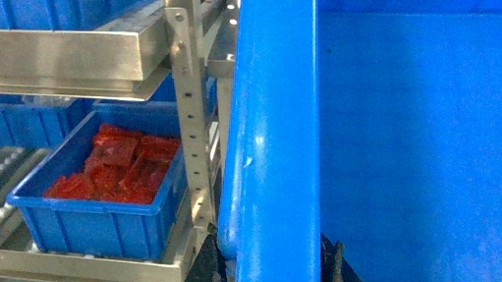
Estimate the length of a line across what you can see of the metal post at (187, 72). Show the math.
True size ≈ 5.7 cm
Endpoints: (173, 74), (204, 71)
Apparent size = sqrt((204 - 173)^2 + (74 - 71)^2) = 31 px
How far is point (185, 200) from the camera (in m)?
0.999
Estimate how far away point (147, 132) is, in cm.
118.1
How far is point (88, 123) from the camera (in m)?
1.140
